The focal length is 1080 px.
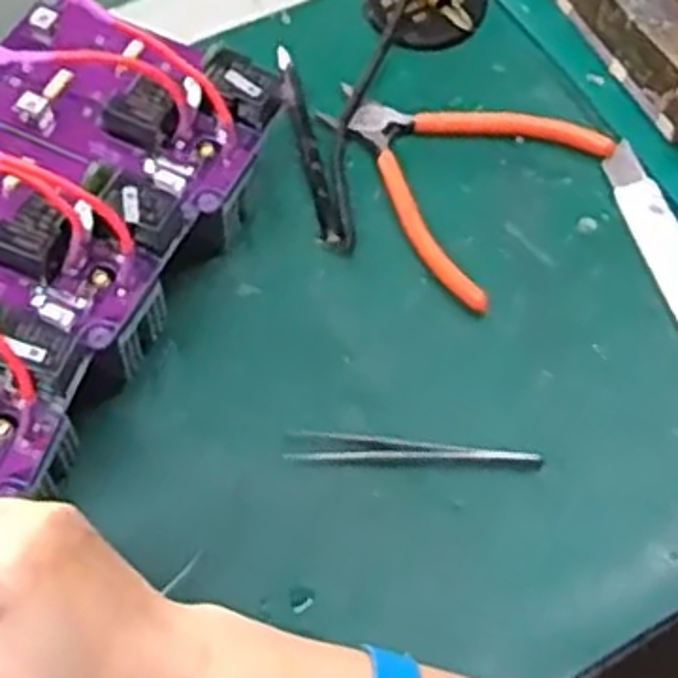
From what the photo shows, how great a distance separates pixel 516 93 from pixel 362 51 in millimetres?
89

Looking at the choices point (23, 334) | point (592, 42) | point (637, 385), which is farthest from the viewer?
point (592, 42)

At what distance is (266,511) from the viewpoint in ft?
1.529

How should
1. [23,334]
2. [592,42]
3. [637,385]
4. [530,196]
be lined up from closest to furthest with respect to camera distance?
[23,334]
[637,385]
[530,196]
[592,42]

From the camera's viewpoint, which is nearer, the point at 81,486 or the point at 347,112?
the point at 81,486

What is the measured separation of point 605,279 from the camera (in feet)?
1.742

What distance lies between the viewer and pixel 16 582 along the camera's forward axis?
0.330m

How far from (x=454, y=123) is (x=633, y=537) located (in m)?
0.242

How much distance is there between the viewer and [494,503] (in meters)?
0.469

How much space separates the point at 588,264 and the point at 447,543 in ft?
0.544

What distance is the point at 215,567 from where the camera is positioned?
1.483 ft

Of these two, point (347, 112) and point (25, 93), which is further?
point (347, 112)

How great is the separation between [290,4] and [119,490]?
1.009 feet

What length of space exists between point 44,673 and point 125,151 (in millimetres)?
255

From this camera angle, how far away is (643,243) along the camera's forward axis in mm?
541

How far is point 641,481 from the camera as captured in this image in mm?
478

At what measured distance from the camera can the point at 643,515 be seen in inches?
18.54

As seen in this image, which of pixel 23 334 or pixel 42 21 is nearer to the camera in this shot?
pixel 23 334

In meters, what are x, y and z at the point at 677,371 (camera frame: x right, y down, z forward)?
(0.159, 0.015, 0.504)

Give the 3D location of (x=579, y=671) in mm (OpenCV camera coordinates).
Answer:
(97, 134, 430)

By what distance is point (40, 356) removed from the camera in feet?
1.410

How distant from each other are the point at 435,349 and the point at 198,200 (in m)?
0.129

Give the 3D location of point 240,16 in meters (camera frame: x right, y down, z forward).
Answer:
(-0.056, -0.183, 0.624)
